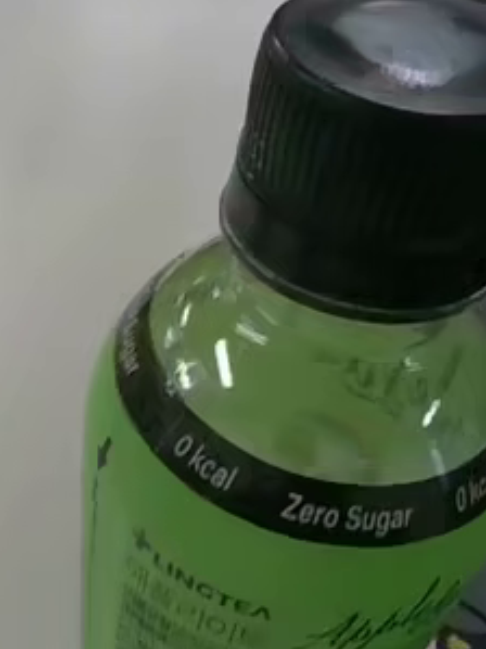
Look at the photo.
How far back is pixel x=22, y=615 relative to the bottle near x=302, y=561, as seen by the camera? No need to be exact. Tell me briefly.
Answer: Roughly 15 cm.
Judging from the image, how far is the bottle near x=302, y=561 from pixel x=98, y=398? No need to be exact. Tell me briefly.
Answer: roughly 4 cm
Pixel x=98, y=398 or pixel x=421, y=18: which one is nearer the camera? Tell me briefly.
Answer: It's pixel x=421, y=18.
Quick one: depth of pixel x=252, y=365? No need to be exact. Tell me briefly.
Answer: About 10 cm from the camera.
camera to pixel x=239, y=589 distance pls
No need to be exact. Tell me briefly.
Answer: 10 cm, roughly.
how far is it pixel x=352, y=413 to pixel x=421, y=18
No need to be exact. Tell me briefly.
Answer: 4 cm
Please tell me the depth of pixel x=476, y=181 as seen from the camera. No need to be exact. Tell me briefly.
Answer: Roughly 8 cm from the viewpoint.
